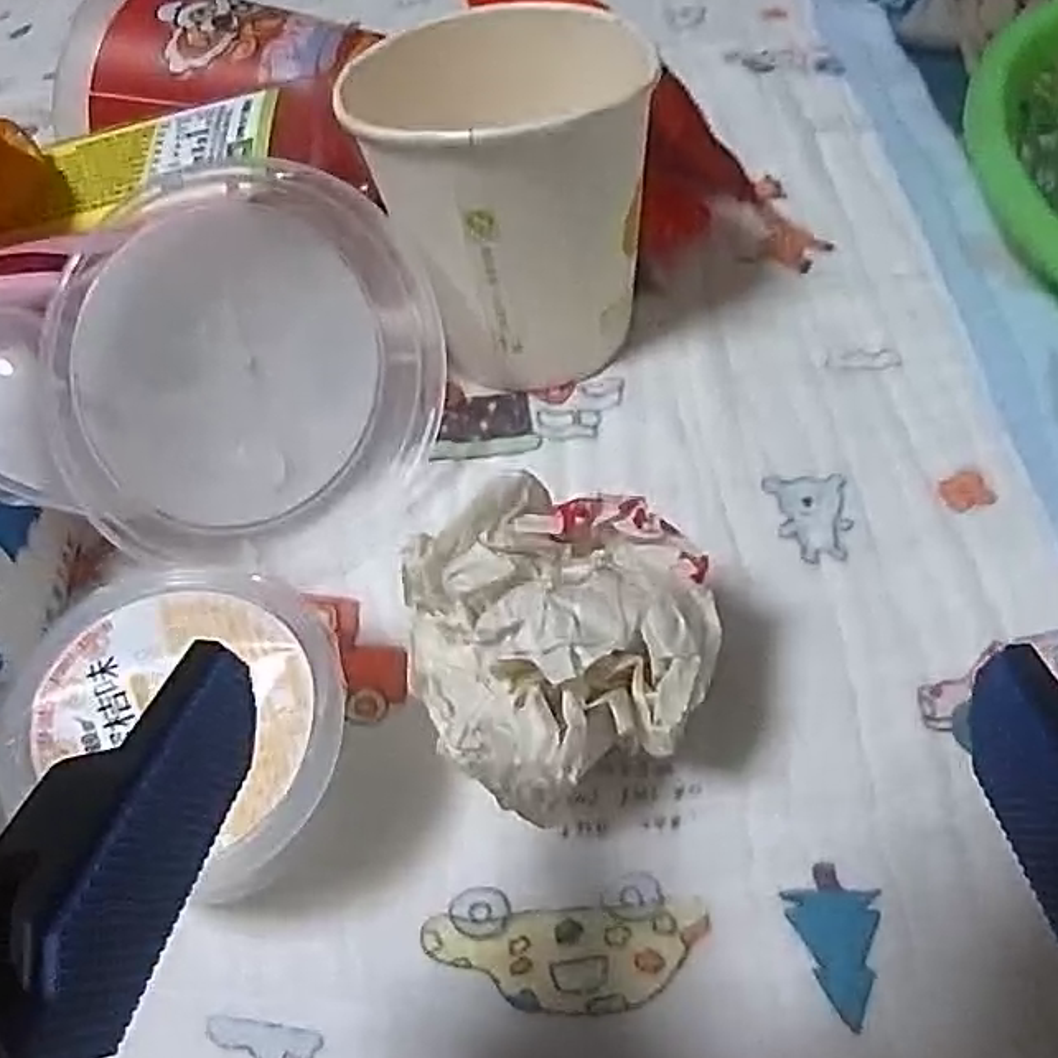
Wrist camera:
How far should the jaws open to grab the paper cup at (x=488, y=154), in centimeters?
6.1
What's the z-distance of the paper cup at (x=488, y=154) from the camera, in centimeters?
20.9
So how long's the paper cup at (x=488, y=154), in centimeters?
9.8
